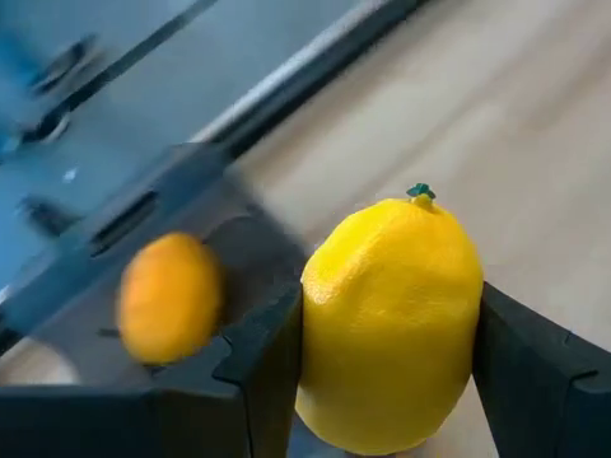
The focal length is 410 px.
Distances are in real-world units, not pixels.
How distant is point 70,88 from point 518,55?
171.9 cm

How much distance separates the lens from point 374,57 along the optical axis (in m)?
0.33

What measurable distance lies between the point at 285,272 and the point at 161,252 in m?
0.08

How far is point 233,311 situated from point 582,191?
0.808 ft

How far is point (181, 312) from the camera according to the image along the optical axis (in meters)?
0.24

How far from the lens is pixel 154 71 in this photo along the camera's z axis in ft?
5.17

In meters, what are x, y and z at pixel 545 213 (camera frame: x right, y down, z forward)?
(0.158, -0.011, 0.256)

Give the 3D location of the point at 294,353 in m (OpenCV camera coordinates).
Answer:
(-0.002, 0.027, 0.089)

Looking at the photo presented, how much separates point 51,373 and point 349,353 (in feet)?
0.97

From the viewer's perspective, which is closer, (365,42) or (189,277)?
(189,277)

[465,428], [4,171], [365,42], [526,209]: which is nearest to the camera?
[465,428]

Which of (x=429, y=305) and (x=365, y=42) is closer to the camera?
(x=429, y=305)

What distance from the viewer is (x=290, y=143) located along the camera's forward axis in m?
0.32

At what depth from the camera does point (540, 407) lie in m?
0.06

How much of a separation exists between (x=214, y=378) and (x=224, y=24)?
173.2cm

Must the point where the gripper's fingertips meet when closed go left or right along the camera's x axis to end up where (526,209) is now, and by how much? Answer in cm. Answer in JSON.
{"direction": "right", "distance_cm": 12.5}

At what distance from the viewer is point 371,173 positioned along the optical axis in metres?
0.30

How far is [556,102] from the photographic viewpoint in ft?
0.92

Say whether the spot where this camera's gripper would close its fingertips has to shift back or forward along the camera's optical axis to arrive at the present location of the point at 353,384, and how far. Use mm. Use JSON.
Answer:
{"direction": "back", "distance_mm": 18}

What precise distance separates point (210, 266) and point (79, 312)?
0.303 ft

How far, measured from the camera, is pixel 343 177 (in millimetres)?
300

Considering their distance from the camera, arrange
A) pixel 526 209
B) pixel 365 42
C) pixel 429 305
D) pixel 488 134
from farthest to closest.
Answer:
pixel 365 42 > pixel 488 134 > pixel 526 209 > pixel 429 305

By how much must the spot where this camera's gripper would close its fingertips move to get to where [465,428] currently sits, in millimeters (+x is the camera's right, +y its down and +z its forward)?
(70, 94, 118)

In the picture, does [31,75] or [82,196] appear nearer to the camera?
[82,196]

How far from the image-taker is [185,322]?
0.25 metres

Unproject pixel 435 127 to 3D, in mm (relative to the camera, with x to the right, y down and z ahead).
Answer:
(97, -75, 296)

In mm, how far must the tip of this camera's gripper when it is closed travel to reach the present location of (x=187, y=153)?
175
